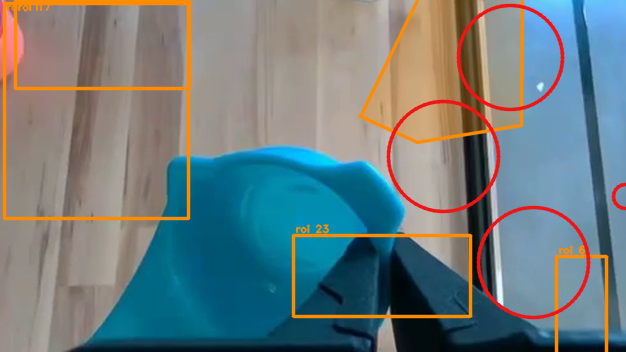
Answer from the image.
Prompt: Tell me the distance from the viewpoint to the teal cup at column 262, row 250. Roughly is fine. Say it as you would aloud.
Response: Thirteen centimetres.

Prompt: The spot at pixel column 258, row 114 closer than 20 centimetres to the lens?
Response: Nope.

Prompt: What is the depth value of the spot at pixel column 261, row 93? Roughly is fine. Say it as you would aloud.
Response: Forty-three centimetres.

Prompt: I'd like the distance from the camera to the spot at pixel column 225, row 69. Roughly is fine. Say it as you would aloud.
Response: Forty-two centimetres.

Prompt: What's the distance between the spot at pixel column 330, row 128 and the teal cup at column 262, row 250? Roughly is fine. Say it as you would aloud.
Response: Thirty-three centimetres.

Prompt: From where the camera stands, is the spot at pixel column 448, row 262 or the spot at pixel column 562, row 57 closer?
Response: The spot at pixel column 448, row 262.

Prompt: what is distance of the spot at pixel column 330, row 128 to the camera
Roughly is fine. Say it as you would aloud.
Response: Forty-four centimetres.

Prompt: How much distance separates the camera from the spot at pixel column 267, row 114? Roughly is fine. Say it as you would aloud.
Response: Forty-two centimetres.

